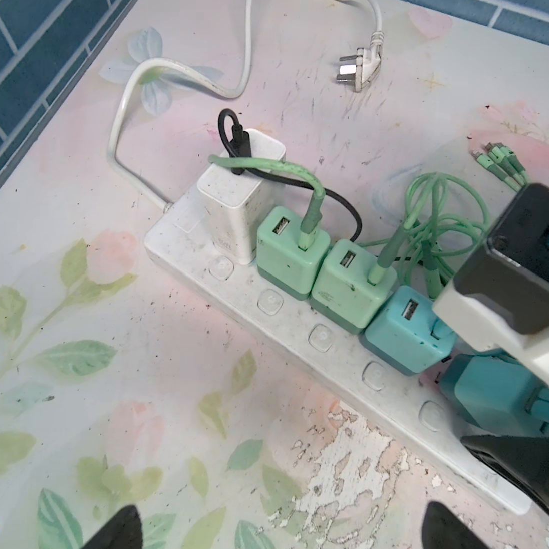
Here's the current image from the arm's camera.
Which direction should a lid resting on the white power strip be shifted in the image to cover the white charger instead, right or left? Answer: left
After a left-right mirror of this image, would the plug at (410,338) sit in the right or left half? Answer: left
Counting objects from the left edge of the photo, would the plug be counted before the white charger? Answer: no
A graduated filter darkens the photo progressively toward its top edge. Which of the pale green adapter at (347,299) or the white power strip gets darkened more? Answer: the pale green adapter
If the items were listed from top to bottom as they appear in the image, would the white charger come before the white power strip? Answer: yes
